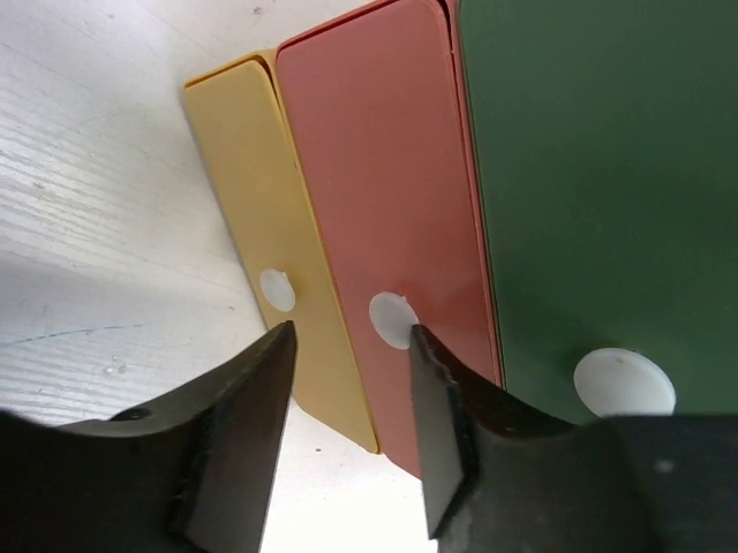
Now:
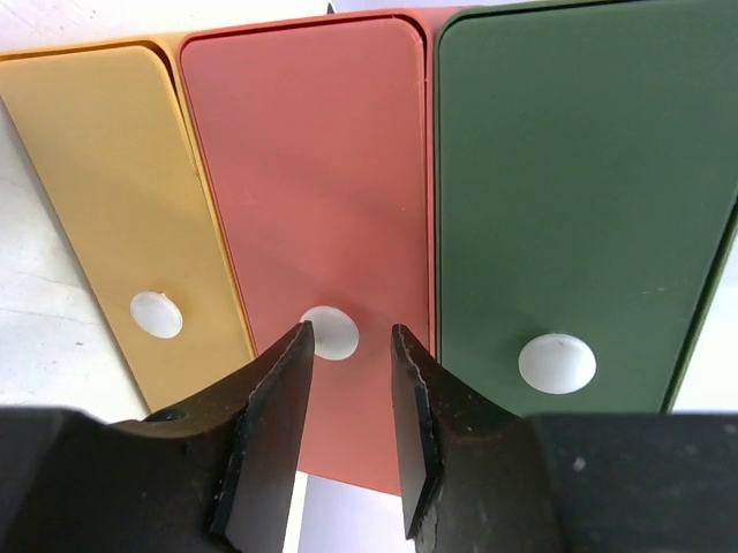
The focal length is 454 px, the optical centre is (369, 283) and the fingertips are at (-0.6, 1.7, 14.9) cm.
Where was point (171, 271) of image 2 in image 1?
[286, 253]
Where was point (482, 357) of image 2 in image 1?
[540, 367]
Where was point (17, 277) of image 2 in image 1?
[192, 250]
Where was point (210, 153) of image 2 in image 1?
[302, 147]
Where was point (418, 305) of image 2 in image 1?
[476, 301]
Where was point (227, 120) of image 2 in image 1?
[309, 115]
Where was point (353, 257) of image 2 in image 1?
[414, 245]
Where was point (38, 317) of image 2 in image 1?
[204, 284]
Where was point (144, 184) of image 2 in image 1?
[265, 177]
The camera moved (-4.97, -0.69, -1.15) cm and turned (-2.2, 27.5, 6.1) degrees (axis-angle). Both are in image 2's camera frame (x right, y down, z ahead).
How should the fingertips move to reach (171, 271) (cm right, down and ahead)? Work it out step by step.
Same point in image 1: (286, 253)
Lens distortion: small
Without the rotation = (286, 253) rotated by (2.2, -27.5, -6.1) degrees = (11, 251)
Parallax in x = 11 - 171 = -160 px
Pixels from centre = 11 - 369 = -358 px
Depth = (focal length · move right - pixels from centre · move ahead) / parallax = (454 · (-4.97) - (-358) · (-1.15)) / (-160) = (-2256.38 - 411.7) / (-160) = -2668.08 / (-160) = 16.7 cm
Right of the camera = (x - centre x) · depth / focal length = (171 - 369) · 16.7 / 454 = -7.3 cm
Down from the camera = (y - centre y) · depth / focal length = (271 - 283) · 16.7 / 454 = -0.4 cm
From the fingertips = (right, down, depth) - fingertips = (-7.3, -0.4, 16.7) - (-0.6, 1.7, 14.9) = (-6.7, -2.1, 1.8) cm
Would the fingertips close on that exact spot? no
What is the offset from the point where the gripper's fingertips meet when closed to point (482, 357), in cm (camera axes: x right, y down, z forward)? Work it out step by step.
Same point in image 1: (540, 367)
Lens distortion: small
Without the rotation = (540, 367) rotated by (2.2, -27.5, -6.1) degrees = (321, 338)
Parallax in x = 321 - 482 = -161 px
Pixels from centre = 321 - 369 = -48 px
Depth = (focal length · move right - pixels from centre · move ahead) / parallax = (454 · (-4.97) - (-48) · (-1.15)) / (-161) = (-2256.38 - 55.2) / (-161) = -2311.58 / (-161) = 14.4 cm
Right of the camera = (x - centre x) · depth / focal length = (482 - 369) · 14.4 / 454 = 3.6 cm
Down from the camera = (y - centre y) · depth / focal length = (357 - 283) · 14.4 / 454 = 2.3 cm
From the fingertips = (right, down, depth) - fingertips = (3.6, 2.3, 14.4) - (-0.6, 1.7, 14.9) = (4.2, 0.6, -0.5) cm
Would the fingertips close on that exact spot? maybe
